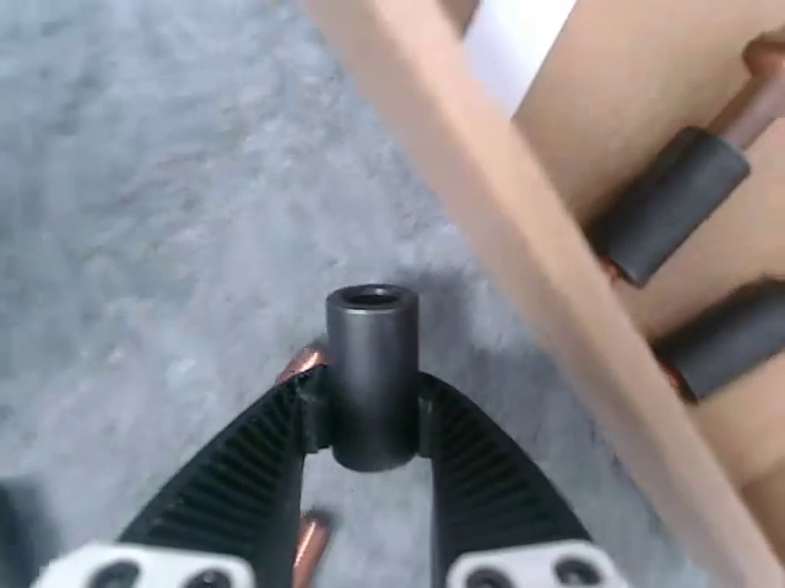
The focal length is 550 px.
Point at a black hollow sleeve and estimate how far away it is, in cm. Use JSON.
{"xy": [372, 319], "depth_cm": 10.2}
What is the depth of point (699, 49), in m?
0.128
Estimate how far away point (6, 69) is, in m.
0.112
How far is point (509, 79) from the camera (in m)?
0.123
